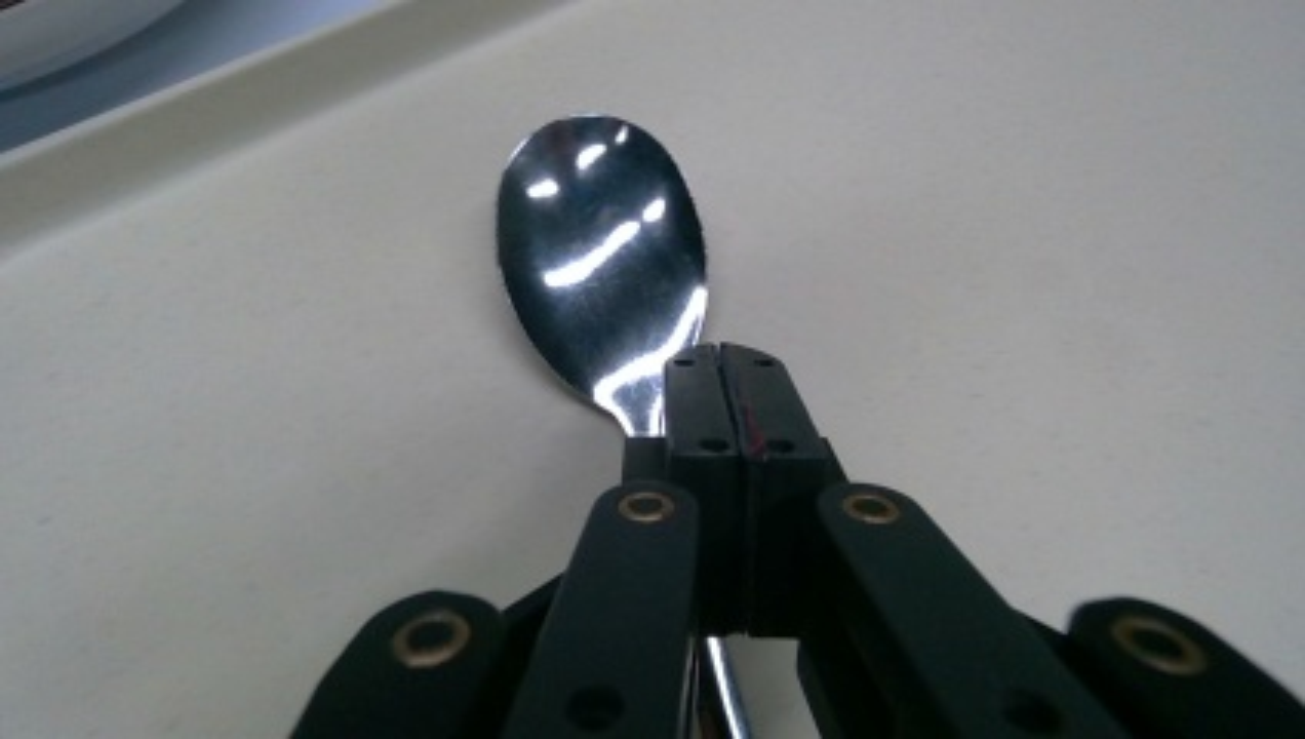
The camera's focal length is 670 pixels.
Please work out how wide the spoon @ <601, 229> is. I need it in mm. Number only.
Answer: 30
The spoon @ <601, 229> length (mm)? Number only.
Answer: 44
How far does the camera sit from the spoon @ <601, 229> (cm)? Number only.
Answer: 9.8
